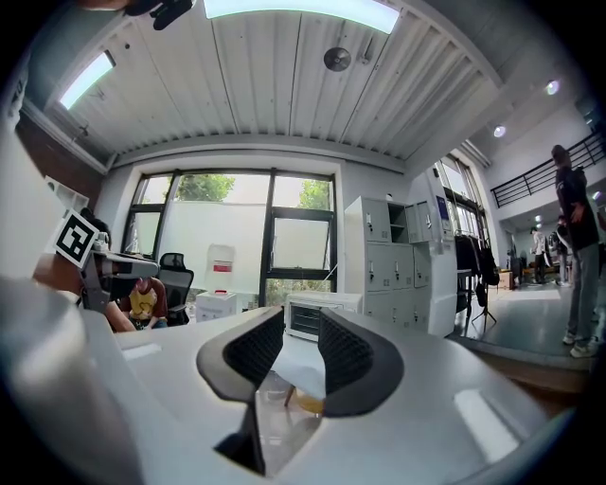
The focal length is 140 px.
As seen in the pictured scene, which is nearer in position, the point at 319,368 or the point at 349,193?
the point at 319,368

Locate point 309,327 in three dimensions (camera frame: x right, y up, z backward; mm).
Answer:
(55, -512, -751)

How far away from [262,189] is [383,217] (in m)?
1.566

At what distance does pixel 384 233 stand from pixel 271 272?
51.74 inches

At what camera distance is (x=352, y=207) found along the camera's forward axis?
56.34 inches

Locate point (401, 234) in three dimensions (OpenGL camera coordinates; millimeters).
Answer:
(1099, 44, -1354)

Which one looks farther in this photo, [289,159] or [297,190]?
[297,190]

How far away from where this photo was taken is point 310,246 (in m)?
1.964

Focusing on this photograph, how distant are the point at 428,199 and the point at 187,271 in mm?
3622

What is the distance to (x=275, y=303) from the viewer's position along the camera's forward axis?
1.703 m

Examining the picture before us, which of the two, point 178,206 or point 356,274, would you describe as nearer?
point 356,274

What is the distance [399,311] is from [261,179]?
7.535 ft

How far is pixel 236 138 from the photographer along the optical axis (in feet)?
5.131

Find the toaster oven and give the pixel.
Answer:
[317,314]

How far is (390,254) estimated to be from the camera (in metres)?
1.190

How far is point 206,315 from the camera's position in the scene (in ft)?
3.371

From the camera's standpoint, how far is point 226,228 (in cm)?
178.9

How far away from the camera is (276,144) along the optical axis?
1611 millimetres
